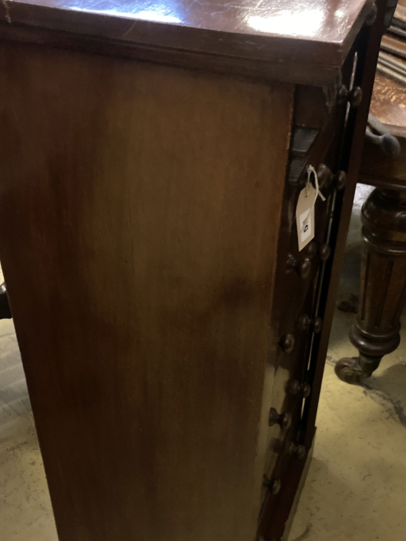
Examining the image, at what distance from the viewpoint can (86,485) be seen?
1003 millimetres

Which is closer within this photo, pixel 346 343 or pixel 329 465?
pixel 329 465

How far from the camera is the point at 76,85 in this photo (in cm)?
64

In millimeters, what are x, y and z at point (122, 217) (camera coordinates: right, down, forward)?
(-85, -56, 706)

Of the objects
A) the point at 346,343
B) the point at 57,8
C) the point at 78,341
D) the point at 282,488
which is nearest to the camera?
the point at 57,8

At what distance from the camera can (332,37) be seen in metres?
0.53

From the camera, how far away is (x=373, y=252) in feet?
4.74

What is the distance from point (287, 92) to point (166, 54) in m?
0.11

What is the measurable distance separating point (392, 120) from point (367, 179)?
12 centimetres

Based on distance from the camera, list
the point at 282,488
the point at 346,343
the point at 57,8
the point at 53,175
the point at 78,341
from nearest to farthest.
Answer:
the point at 57,8 < the point at 53,175 < the point at 78,341 < the point at 282,488 < the point at 346,343

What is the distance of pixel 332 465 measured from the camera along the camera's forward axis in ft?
5.00

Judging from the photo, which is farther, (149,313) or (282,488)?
(282,488)

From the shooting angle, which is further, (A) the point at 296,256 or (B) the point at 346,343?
(B) the point at 346,343

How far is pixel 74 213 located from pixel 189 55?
0.24 metres

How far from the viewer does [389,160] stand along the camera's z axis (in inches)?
45.6

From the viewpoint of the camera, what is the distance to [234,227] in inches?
26.3

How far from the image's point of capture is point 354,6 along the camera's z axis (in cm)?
60

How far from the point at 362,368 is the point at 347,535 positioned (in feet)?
1.48

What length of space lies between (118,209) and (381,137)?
0.43m

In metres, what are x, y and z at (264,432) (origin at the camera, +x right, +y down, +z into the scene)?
(0.08, 0.21, 0.84)

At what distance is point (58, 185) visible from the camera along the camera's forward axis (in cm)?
71

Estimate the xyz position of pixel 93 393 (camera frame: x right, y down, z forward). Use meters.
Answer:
(-0.15, 0.17, 0.88)

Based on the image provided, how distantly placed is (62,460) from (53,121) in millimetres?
544
